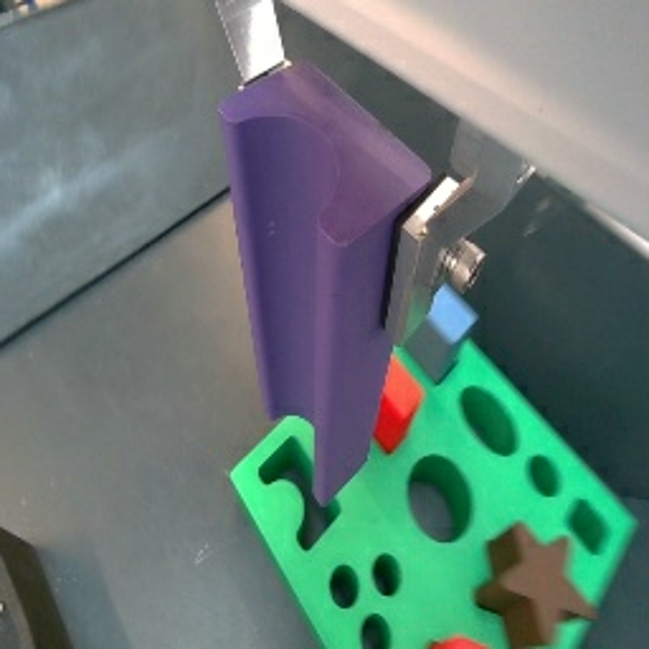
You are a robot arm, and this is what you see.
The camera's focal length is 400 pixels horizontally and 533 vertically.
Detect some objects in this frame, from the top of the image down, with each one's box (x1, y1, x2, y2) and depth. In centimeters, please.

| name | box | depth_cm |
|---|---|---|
| blue block | [406, 284, 477, 383] | 32.5 |
| green shape sorting board | [231, 342, 634, 649] | 29.1 |
| red block | [375, 357, 423, 454] | 29.3 |
| brown star block | [474, 522, 596, 649] | 23.9 |

